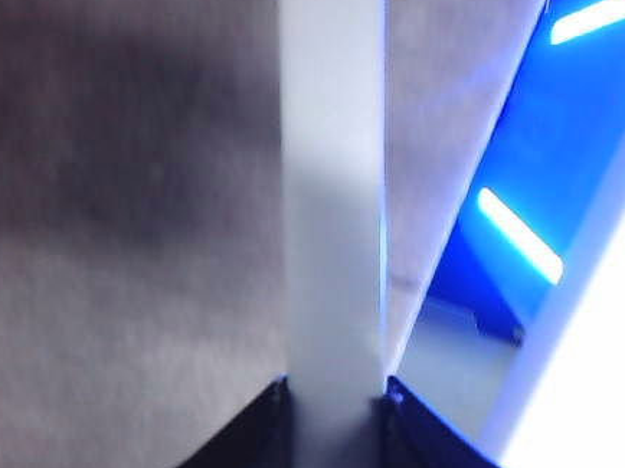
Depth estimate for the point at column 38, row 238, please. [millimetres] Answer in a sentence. Seen from the camera, the point at column 38, row 238 lies at a depth of 198 mm.
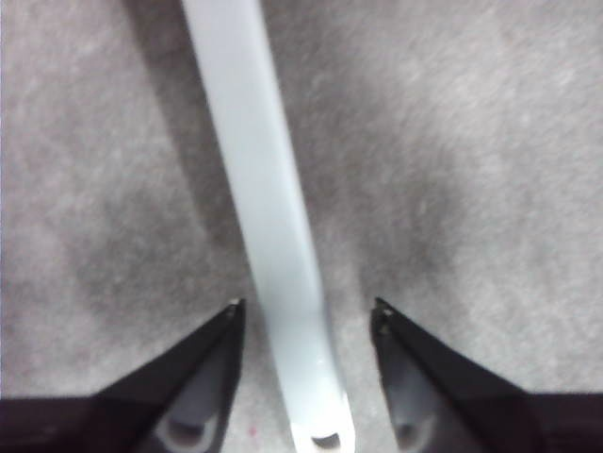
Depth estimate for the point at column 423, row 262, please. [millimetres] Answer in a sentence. Seen from the camera, the point at column 423, row 262 lies at a depth of 144 mm.
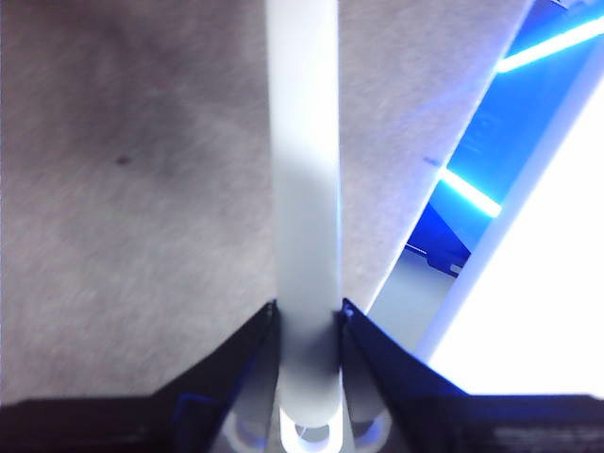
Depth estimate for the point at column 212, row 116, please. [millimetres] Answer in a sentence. Seen from the camera, the point at column 212, row 116 lies at a depth of 215 mm.
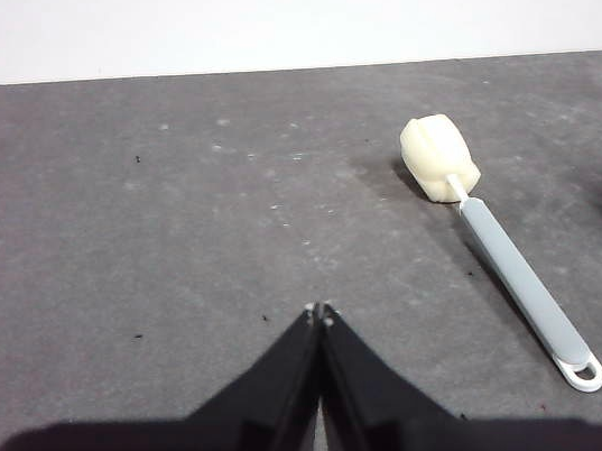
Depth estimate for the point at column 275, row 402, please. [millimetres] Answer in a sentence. Seen from the camera, the point at column 275, row 402 lies at a depth of 84 mm.
